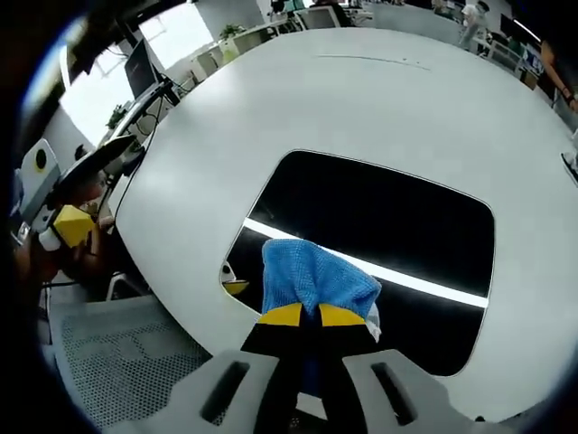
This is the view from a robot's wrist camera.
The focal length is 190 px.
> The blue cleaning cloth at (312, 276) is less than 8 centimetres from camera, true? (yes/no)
no
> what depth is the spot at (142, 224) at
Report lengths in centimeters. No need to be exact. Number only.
24
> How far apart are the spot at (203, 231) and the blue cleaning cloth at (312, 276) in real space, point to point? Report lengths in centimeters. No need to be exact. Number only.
14
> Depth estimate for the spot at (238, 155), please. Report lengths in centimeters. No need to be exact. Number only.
23
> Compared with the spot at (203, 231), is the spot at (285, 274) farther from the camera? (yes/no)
no
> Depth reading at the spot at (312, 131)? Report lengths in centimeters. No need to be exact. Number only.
22
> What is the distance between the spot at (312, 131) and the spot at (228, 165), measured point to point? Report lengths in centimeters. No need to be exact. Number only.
11
